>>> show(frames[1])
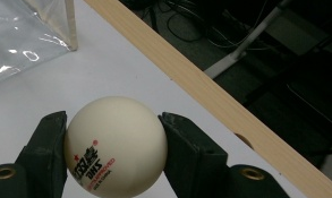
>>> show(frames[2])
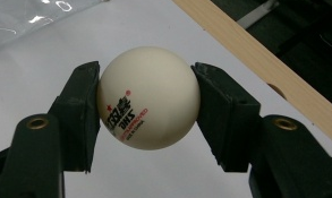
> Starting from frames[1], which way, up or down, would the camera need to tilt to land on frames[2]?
down
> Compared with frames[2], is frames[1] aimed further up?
yes
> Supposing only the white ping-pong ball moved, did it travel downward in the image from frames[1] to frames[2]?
no
